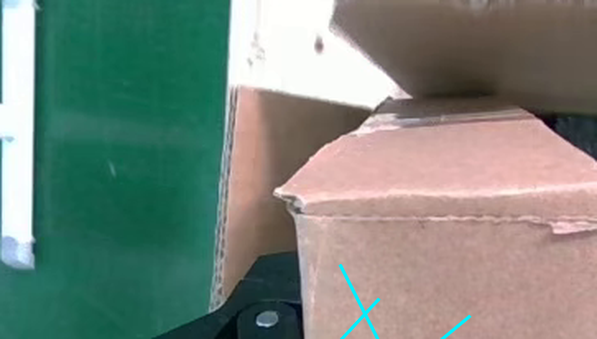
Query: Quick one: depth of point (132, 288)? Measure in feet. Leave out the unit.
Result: 4.7
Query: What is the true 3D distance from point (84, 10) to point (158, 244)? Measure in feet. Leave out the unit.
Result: 1.5
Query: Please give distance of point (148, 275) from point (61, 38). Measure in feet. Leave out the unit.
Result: 1.6
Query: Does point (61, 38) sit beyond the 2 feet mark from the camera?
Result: Yes.
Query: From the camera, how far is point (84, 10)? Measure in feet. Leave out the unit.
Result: 4.7
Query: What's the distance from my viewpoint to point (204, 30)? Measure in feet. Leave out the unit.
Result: 4.3
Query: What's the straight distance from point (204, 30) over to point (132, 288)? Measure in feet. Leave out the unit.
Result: 1.7
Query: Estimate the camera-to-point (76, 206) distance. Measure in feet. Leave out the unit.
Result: 4.8
